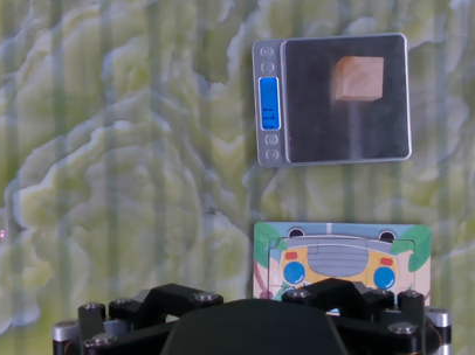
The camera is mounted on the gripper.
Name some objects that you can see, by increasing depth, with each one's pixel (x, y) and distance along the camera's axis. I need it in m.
1. small wooden cube: [355, 77]; 0.402 m
2. digital kitchen scale: [344, 99]; 0.433 m
3. car puzzle board: [396, 258]; 0.445 m

